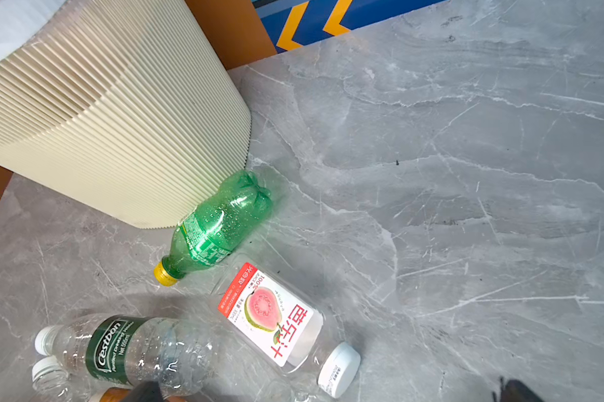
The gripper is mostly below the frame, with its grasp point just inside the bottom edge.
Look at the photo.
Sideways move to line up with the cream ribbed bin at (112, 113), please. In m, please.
Approximately 0.185 meters to the left.
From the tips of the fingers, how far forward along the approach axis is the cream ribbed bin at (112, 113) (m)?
About 0.240 meters along the axis.
